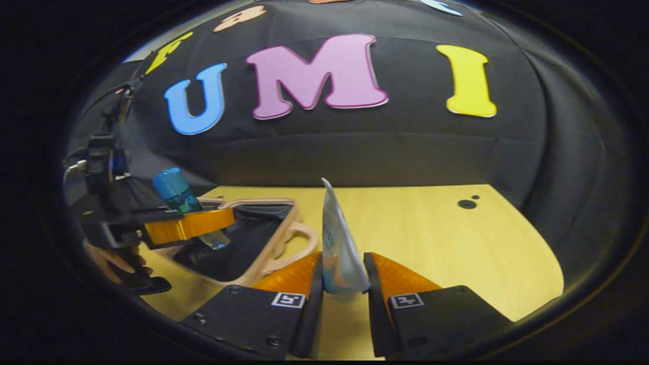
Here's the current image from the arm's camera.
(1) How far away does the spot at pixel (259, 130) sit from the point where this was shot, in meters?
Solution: Around 0.535 m
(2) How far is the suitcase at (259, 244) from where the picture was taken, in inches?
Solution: Around 14.8 in
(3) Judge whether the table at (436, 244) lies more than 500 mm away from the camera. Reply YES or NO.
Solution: NO
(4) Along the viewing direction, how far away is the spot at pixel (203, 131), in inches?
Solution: Around 22.0 in
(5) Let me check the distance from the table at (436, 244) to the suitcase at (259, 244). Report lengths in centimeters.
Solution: Around 37.7 cm
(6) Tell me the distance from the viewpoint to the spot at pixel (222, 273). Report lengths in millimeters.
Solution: Around 287 mm
